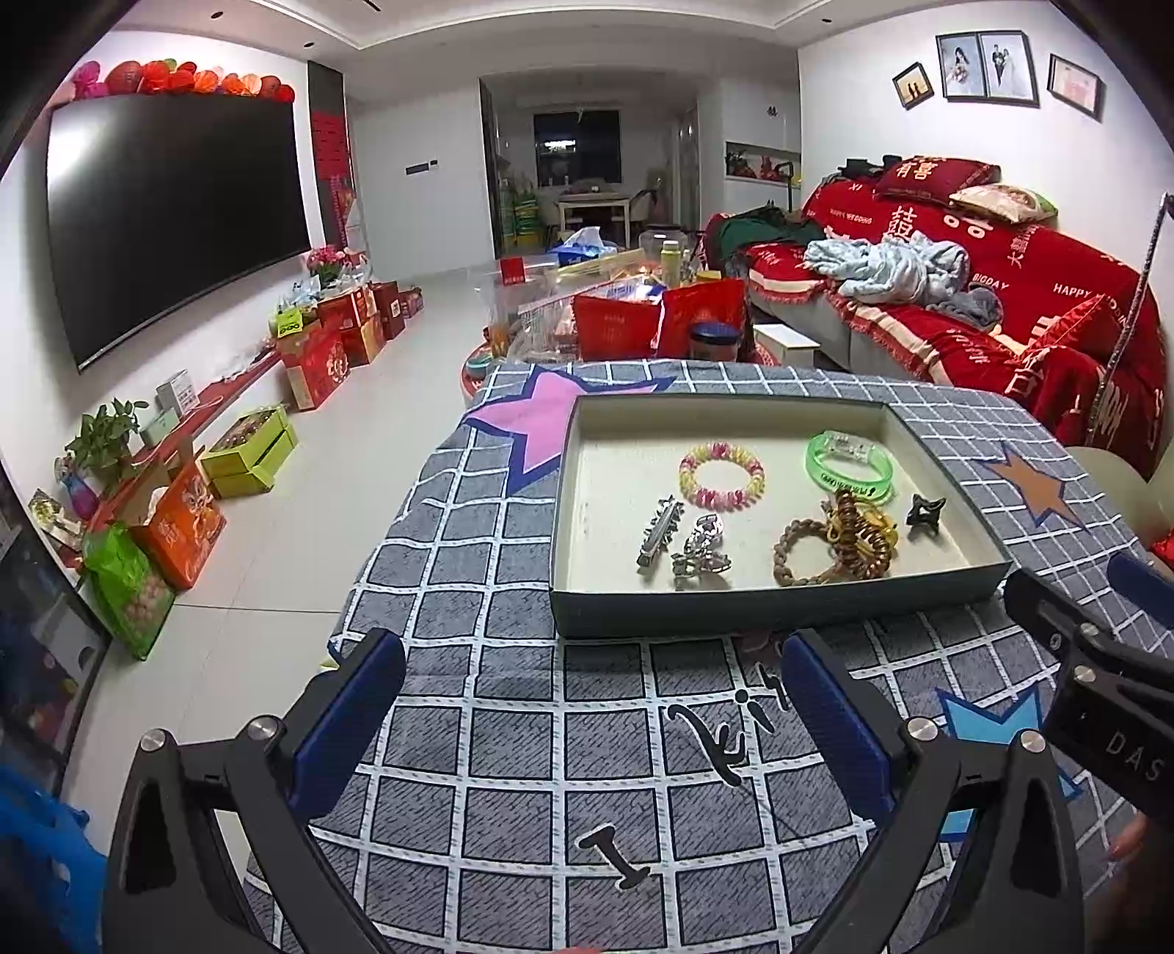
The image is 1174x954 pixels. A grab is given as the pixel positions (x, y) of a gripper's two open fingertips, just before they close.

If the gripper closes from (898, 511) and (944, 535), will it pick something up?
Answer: Yes

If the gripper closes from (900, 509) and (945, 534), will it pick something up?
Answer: Yes

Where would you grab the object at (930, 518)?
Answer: [[900, 509], [944, 534]]

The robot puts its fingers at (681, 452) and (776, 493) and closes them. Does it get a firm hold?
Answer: Yes

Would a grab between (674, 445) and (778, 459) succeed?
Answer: No

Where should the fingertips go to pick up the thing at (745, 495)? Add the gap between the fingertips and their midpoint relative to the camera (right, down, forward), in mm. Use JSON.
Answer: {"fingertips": [[666, 470], [779, 488]], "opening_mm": 85, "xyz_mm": [95, -17, 320]}

